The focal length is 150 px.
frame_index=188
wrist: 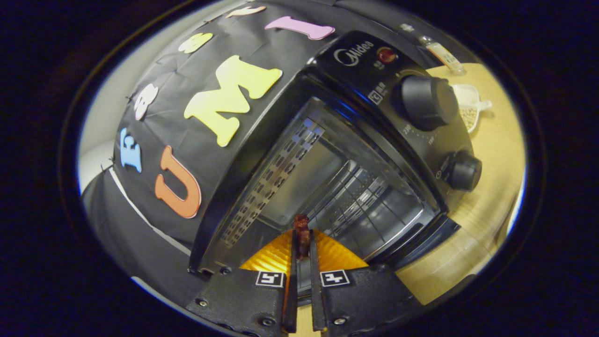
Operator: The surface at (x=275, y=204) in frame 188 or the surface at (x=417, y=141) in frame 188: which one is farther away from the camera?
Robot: the surface at (x=275, y=204) in frame 188
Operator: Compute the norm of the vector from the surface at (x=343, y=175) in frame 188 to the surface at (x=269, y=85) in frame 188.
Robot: 16.1 in
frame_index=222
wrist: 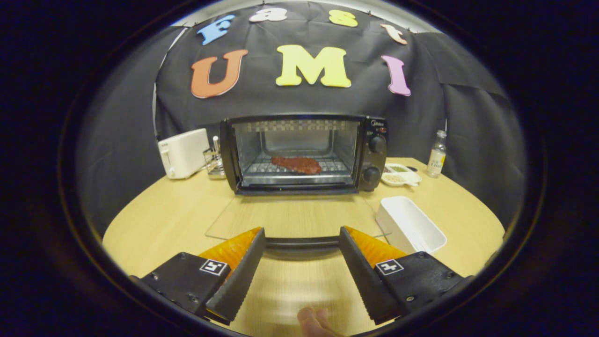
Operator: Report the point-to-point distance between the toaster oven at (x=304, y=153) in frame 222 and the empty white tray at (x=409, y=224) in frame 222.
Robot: 15.8 in
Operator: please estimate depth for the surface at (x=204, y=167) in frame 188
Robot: 18.2 in
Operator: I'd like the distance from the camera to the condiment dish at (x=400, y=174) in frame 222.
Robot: 16.4 in
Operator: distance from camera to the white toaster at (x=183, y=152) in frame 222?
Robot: 15.4 in
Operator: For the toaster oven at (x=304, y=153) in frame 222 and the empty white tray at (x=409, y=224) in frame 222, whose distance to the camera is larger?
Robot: the toaster oven
